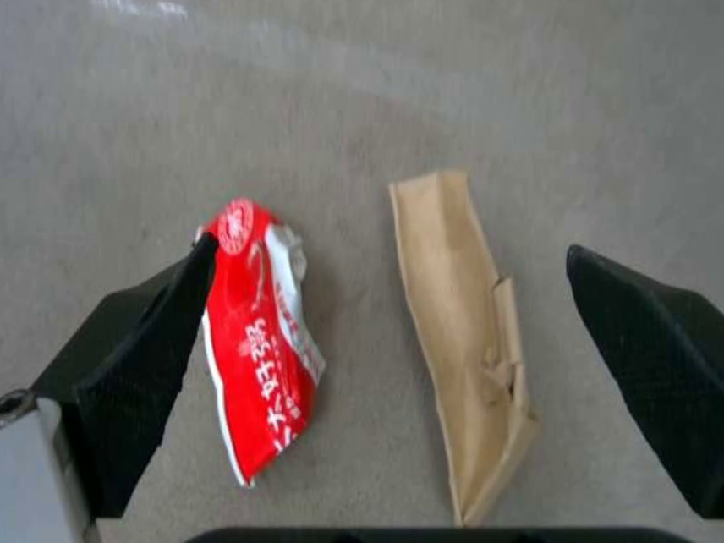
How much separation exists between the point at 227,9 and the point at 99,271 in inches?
9.96

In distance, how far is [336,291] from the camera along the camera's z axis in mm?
361

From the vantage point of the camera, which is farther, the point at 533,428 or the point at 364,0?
the point at 364,0

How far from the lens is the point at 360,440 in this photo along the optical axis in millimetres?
324

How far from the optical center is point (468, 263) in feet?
1.05

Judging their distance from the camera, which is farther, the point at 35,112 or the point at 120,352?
the point at 35,112

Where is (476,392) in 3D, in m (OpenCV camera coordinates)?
(0.081, 0.064, 0.296)

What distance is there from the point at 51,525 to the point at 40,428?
13 mm

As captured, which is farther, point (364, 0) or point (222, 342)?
point (364, 0)

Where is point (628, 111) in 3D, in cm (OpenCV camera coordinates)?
(26.9, -12.1, 41.5)

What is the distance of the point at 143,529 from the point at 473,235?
298 mm

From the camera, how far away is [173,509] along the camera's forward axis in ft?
1.02

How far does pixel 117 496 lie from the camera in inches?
3.09

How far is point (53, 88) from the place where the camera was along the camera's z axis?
43.2 centimetres

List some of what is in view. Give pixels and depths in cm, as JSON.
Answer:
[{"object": "tan paper bag", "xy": [463, 332], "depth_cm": 30.8}]

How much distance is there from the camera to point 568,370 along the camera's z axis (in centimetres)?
33.7

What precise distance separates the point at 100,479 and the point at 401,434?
0.27 metres

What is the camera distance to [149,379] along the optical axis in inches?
3.46
